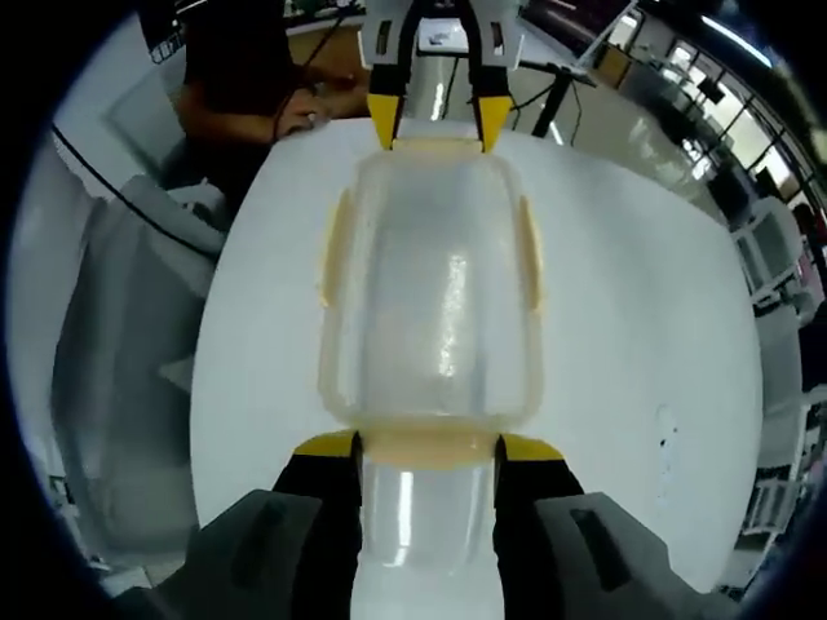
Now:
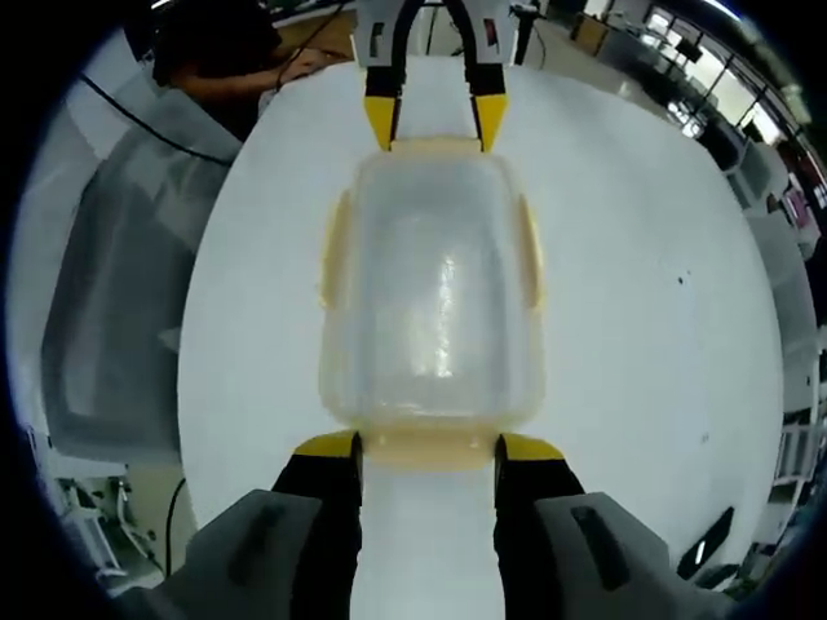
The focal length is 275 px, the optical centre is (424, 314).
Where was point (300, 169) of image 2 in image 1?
[287, 318]
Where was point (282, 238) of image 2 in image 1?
[276, 413]
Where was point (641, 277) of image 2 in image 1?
[621, 454]
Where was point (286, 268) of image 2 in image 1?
[284, 447]
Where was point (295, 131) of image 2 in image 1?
[281, 242]
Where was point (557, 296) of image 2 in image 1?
hidden
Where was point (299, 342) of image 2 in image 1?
hidden
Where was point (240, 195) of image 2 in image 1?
[225, 332]
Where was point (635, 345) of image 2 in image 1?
hidden
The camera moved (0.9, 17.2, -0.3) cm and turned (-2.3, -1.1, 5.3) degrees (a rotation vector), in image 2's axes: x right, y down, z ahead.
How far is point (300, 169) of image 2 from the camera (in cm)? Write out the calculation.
In image 1: (287, 318)
Lens distortion: too large to triangulate
Estimated depth ≈ 25.9 cm
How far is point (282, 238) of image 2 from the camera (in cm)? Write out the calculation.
In image 1: (276, 413)
Lens distortion: too large to triangulate
Estimated depth ≈ 23.3 cm
